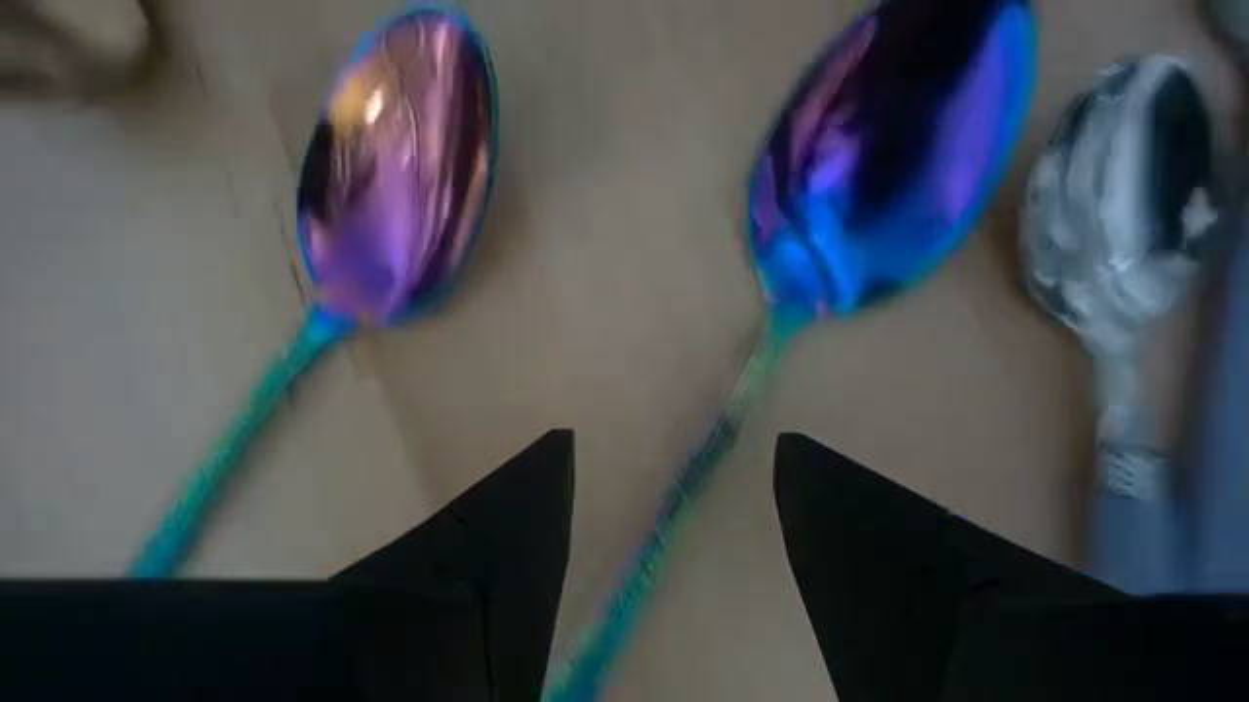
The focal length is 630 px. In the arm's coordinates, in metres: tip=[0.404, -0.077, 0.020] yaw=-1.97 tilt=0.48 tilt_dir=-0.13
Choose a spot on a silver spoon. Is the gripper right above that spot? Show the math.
Silver spoon: pixel (1121, 195)
Going straight down, the gripper lands at: (692, 462)
Gap right in the picture ≈ 0.078 m
Gap up in the picture ≈ 0.049 m
Picture right, in the arm's axes = (cos(yaw), sin(yaw)) = (cos(-1.97), sin(-1.97)) = (-0.389, -0.921)
Picture up, in the arm's axes = (-sin(yaw), cos(yaw)) = (0.921, -0.389)
Move = gap right × picture right + gap up × picture up = 0.078 × (-0.389, -0.921) + 0.049 × (0.921, -0.389) = (0.015, -0.091) m
Target = tip + move = (0.404, -0.077) + (0.015, -0.091) = (0.419, -0.168) m
Distance to move = √(0.015² + (-0.091)²) = 0.092 m
Lined up (within 0.02 m)? 0.092 ≥ 0.02, so no
